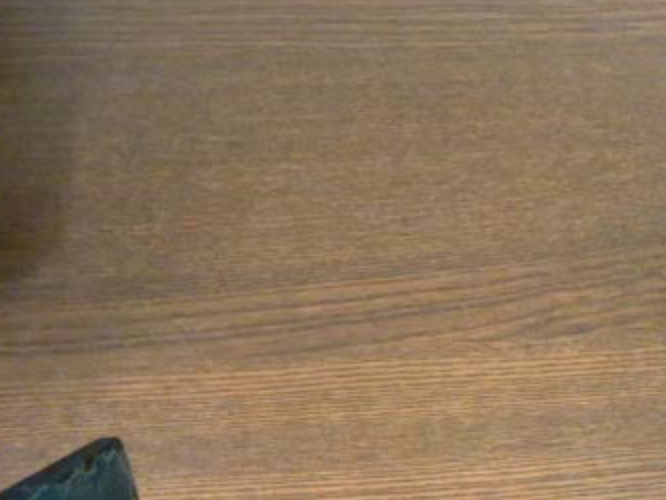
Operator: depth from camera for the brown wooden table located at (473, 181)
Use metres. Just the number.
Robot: 0.320
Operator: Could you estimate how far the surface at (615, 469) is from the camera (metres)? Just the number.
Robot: 0.259
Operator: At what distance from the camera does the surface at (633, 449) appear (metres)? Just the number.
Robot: 0.261
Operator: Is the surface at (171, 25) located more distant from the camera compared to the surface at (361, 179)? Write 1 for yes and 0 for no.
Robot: 1
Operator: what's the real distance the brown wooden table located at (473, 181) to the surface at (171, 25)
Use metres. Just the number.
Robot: 0.191
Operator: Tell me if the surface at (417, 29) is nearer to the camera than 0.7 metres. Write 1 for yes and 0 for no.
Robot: 1
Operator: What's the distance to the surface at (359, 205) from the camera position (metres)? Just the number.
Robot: 0.322
